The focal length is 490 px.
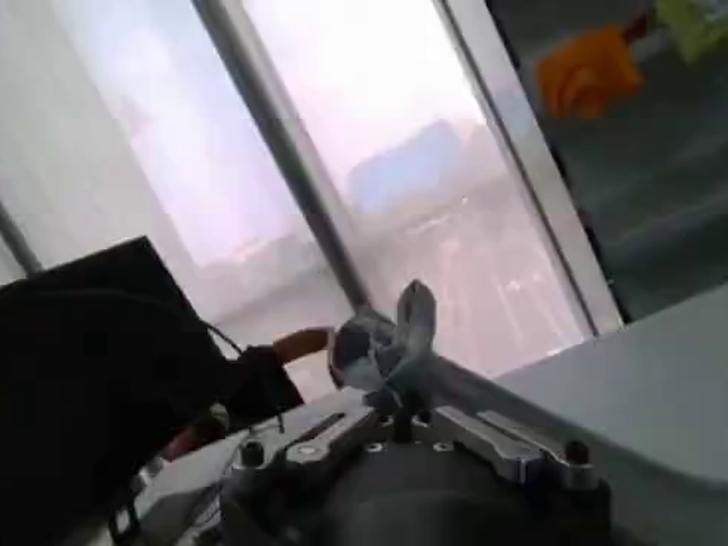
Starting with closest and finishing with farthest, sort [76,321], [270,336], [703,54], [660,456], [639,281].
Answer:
[660,456] < [76,321] < [703,54] < [639,281] < [270,336]

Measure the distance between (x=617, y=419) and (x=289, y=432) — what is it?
0.506 metres

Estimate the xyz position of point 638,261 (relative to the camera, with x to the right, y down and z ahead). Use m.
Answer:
(0.790, -0.032, 1.394)

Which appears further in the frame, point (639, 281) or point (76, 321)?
point (639, 281)

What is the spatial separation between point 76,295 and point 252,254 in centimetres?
116.7

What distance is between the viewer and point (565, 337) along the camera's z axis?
169.5cm

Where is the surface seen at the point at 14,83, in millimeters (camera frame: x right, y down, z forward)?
(-1349, -729, 1893)

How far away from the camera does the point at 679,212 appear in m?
1.044

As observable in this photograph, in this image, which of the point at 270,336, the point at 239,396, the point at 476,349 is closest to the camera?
the point at 239,396

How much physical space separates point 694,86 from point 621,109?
0.619 ft

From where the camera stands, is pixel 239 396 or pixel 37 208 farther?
pixel 37 208

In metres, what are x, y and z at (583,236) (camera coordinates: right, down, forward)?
(0.442, -0.073, 0.978)

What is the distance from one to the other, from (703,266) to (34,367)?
157.9 cm

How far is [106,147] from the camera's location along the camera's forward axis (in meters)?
1.895

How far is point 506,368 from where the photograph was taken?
1.778 m

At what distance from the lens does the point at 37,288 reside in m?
0.696

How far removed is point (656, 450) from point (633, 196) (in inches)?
42.97

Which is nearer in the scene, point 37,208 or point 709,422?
point 709,422

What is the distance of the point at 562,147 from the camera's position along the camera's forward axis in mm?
1394

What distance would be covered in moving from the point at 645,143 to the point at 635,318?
49.8cm

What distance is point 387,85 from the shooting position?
1633 mm

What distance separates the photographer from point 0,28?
6.067 feet

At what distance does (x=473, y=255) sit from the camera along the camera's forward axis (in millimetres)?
1704
